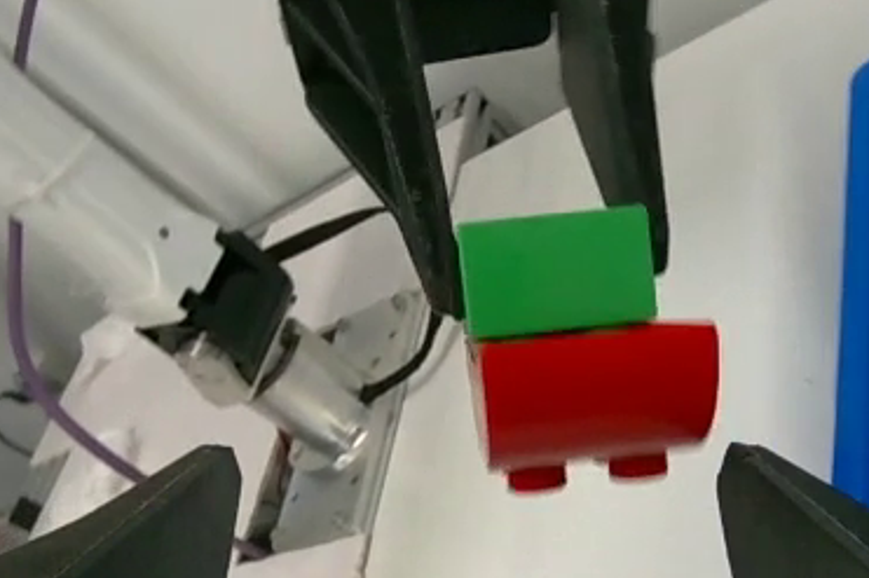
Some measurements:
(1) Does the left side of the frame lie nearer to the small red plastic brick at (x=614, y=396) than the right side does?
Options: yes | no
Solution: no
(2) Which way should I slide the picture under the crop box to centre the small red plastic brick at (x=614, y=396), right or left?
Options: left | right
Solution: left
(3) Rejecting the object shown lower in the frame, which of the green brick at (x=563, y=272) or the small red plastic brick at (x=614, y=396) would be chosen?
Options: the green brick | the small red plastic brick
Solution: the green brick
